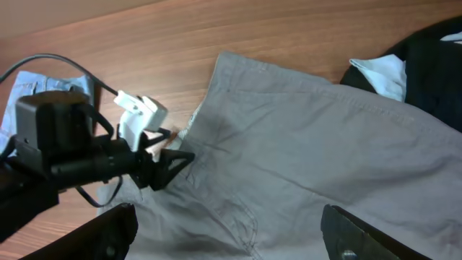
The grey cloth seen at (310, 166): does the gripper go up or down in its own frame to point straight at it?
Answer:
down
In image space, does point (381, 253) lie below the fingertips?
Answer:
yes
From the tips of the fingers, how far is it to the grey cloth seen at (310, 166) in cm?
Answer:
31.6
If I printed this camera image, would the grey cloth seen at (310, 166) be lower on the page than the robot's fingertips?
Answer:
no
